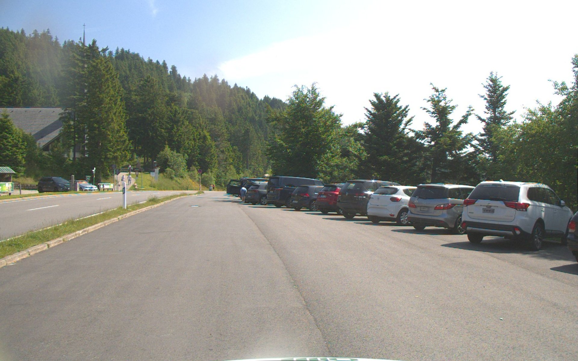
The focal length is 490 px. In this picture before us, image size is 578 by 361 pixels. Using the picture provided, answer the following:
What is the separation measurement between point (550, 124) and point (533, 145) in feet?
8.59

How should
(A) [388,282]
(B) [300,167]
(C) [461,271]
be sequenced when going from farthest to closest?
(B) [300,167] > (C) [461,271] > (A) [388,282]

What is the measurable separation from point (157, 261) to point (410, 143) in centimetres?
2586

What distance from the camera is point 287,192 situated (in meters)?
29.8

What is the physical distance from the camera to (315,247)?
442 inches

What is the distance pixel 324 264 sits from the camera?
29.0ft

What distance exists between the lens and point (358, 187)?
2099 cm

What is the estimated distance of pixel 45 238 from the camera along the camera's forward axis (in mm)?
10635

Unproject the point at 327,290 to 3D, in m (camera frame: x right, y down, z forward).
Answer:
(0.46, 1.48, 6.70)

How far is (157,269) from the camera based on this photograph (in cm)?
804

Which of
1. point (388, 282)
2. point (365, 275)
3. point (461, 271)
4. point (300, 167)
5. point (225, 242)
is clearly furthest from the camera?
point (300, 167)

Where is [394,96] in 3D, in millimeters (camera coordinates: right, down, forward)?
(6867, -5300, 33136)

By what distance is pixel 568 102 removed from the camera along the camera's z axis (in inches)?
776

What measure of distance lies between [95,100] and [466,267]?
255 feet

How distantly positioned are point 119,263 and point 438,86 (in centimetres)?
2930

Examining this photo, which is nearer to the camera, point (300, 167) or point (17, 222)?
point (17, 222)

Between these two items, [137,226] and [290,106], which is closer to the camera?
[137,226]

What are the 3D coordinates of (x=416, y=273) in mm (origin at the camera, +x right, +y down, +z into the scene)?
(2093, 1552, 8283)

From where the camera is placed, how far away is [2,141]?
6542cm

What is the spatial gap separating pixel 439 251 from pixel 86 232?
359 inches

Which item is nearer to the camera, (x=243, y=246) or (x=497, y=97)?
(x=243, y=246)

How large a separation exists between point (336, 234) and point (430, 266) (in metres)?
5.22

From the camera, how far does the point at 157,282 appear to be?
23.2 feet
